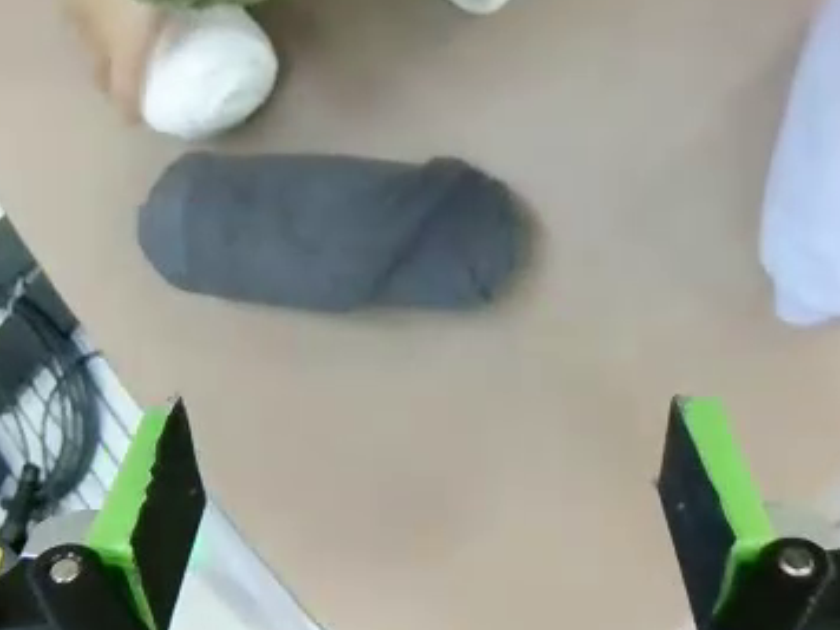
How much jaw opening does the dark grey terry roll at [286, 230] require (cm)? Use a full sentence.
Edge to edge, the dark grey terry roll at [286, 230] spans 7.9 centimetres.
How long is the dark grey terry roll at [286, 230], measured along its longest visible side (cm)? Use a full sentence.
Tip to tip, the dark grey terry roll at [286, 230] measures about 20.9 centimetres.
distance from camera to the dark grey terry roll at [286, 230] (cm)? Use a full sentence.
The distance from the camera to the dark grey terry roll at [286, 230] is 43.5 centimetres.
